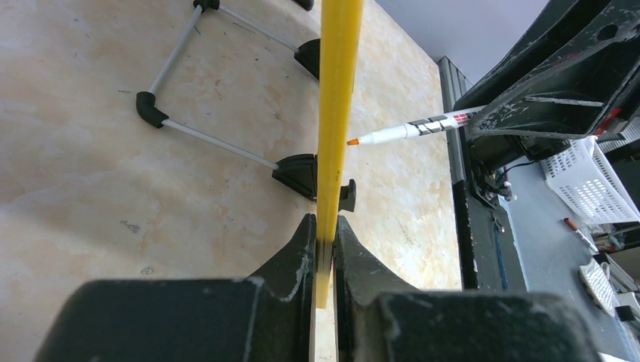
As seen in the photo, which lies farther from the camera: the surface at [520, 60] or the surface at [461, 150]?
the surface at [461, 150]

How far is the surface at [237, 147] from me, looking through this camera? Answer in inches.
9.4 in

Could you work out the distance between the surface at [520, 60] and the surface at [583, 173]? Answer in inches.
29.3 in

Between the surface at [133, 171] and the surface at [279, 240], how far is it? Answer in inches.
4.0 in

